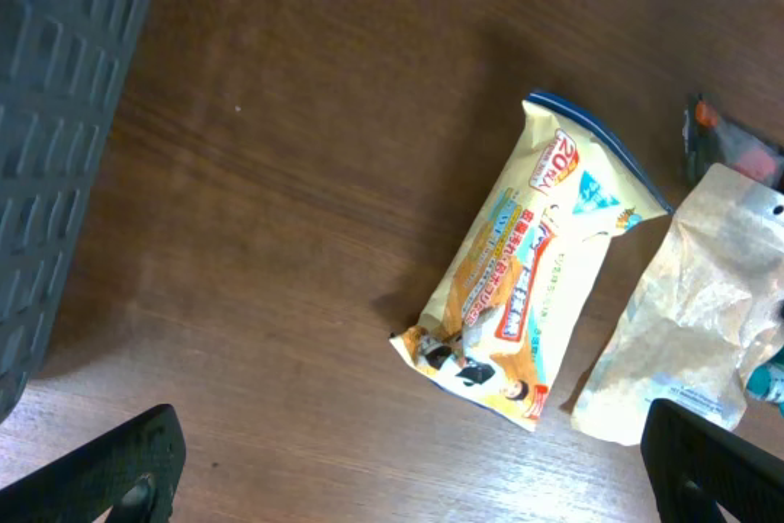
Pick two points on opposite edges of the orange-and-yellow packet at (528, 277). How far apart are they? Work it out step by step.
True span ≈ 19.4 cm
Opposite edges: (463, 395), (609, 133)
Span in pixels = √((609 − 463)² + (395 − 133)²) = 300 px
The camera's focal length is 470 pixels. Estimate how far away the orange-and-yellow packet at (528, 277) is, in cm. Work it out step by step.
Distance = focal length × true span / span in pixels = 470 × 19.4 / 300 = 30.4 cm
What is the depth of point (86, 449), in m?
0.073
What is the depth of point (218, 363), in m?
0.327
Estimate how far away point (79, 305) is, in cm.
30.6
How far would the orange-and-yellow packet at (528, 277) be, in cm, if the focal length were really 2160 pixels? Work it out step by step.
Distance = focal length × true span / span in pixels = 2160 × 19.4 / 300 = 139.7 cm
